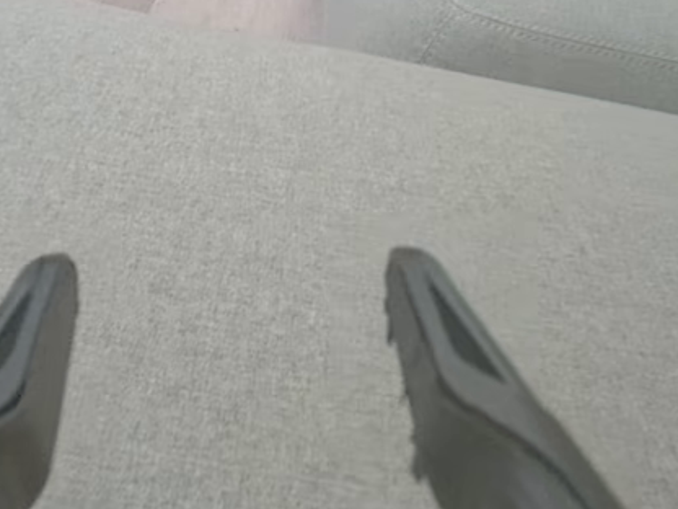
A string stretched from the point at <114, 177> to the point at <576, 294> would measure 0.161 m.
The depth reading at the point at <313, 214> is 0.280 m.
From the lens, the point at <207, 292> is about 0.238 m away.
